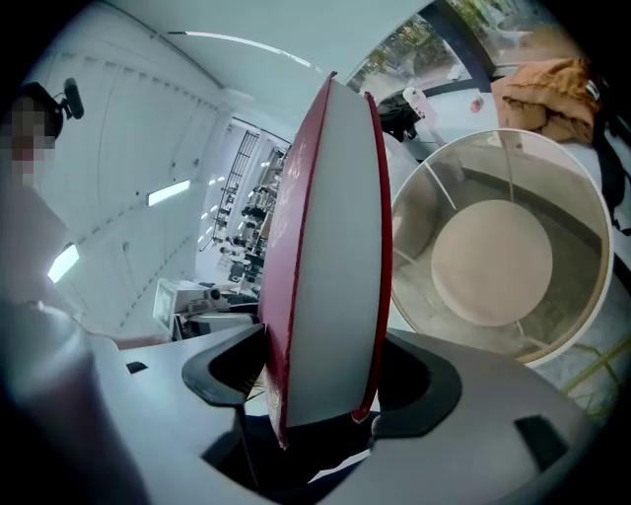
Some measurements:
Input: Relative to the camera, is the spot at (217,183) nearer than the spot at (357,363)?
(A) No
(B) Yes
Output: A
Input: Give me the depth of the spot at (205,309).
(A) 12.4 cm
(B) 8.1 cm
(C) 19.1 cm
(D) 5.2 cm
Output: C
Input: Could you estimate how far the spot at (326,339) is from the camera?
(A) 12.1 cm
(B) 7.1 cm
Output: B
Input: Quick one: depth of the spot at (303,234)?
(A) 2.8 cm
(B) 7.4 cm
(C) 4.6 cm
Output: B
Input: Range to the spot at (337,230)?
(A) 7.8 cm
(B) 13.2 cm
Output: A
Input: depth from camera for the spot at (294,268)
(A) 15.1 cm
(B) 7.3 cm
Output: B
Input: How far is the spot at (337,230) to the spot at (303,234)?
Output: 1.8 cm
